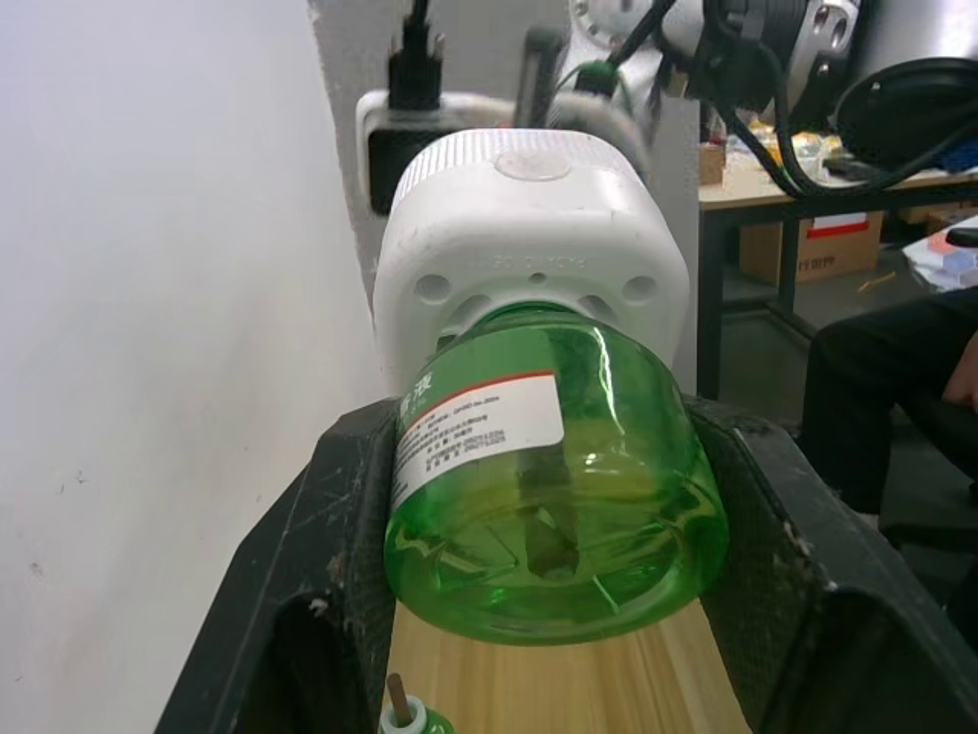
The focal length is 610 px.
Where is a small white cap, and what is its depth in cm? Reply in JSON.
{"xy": [413, 704], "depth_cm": 27.4}
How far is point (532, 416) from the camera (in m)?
0.07
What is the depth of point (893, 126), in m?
0.25
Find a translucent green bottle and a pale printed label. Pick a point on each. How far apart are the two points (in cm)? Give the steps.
Translucent green bottle: pixel (500, 511), depth ≈ 6.6 cm
Pale printed label: pixel (511, 413), depth ≈ 7.0 cm
Offset in the image plane ≈ 1.0 cm
Depth offset = 7.0 - 6.6 = 0.4 cm
Straight-line distance = √(offset in the image plane² + depth offset²) = √(1.0² + 0.4²) = 1.1 cm
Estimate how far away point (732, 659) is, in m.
0.07
